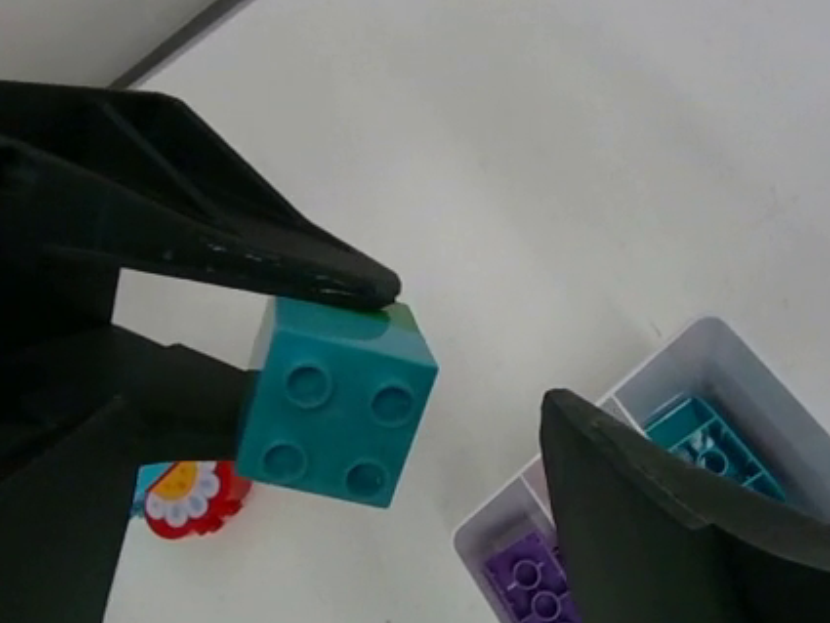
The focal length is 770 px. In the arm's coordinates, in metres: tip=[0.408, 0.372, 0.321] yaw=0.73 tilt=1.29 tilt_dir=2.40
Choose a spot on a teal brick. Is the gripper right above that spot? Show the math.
Teal brick: at (344, 387)
Where the gripper would land: (340, 410)
Gap right in the picture ≈ 0.004 m
Gap up in the picture ≈ 0.002 m
Picture right, in the arm's axes = (cos(yaw), sin(yaw)) = (cos(0.73), sin(0.73)) = (0.745, 0.667)
Picture up, in the arm's axes = (-sin(yaw), cos(yaw)) = (-0.667, 0.745)
Move = gap right * picture right + gap up * picture up = 0.004 * (0.745, 0.667) + 0.002 * (-0.667, 0.745) = (0.002, 0.004) m
Goal = tip + move = (0.408, 0.372) + (0.002, 0.004) = (0.410, 0.376) m
Distance to move = sqrt(0.002^2 + 0.004^2) = 0.004 m
Lined up (within 0.02 m)? 0.004 < 0.02, so yes
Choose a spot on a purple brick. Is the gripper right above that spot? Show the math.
Purple brick: at (526, 573)
Where the gripper would land: (340, 410)
Gap right in the picture ≈ -0.006 m, after correcting for the viewing angle (in raw pixels, the point is right of the landing spot)
Gap up in the picture ≈ -0.013 m
Picture right, in the arm's axes = (cos(yaw), sin(yaw)) = (cos(0.73), sin(0.73)) = (0.745, 0.667)
Picture up, in the arm's axes = (-sin(yaw), cos(yaw)) = (-0.667, 0.745)
Move = gap right * picture right + gap up * picture up = -0.006 * (0.745, 0.667) + (-0.013) * (-0.667, 0.745) = (0.004, -0.014) m
Goal = tip + move = (0.408, 0.372) + (0.004, -0.014) = (0.412, 0.358) m
Distance to move = sqrt(0.004^2 + (-0.014)^2) = 0.015 m
Lined up (within 0.02 m)? 0.015 < 0.02, so yes
